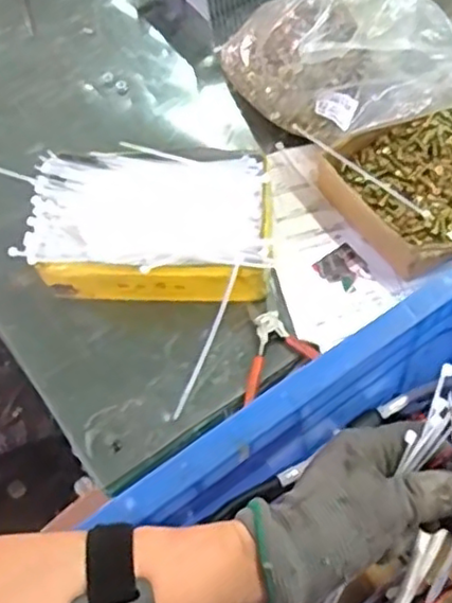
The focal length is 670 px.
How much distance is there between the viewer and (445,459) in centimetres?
36.8

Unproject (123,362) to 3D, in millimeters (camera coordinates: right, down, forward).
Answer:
(-90, 54, 607)

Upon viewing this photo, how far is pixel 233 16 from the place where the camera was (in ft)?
2.641

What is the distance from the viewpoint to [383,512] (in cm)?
33.9

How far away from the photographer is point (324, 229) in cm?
64.6

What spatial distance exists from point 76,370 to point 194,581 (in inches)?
12.65

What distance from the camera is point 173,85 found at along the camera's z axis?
2.491 ft

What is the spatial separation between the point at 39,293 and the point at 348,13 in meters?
0.370

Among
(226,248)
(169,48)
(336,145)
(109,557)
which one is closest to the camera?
(109,557)

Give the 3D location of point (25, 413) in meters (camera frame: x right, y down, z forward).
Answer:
(-0.335, 0.190, 1.177)

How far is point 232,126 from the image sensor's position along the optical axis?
2.379 feet

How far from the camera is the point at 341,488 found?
342mm

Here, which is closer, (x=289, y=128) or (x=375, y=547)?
(x=375, y=547)

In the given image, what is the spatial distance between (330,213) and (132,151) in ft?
0.644

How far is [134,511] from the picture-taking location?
361 millimetres

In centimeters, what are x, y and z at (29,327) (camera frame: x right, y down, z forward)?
(-17.8, 2.4, 63.5)

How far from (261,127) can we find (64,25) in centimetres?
27.7

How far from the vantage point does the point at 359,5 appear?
1.750 ft

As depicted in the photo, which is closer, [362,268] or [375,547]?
[375,547]

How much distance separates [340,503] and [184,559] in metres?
0.081

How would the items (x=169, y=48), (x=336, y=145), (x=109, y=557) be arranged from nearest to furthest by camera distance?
(x=109, y=557), (x=336, y=145), (x=169, y=48)

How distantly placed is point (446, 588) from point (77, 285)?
1.280ft

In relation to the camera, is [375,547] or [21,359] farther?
[21,359]
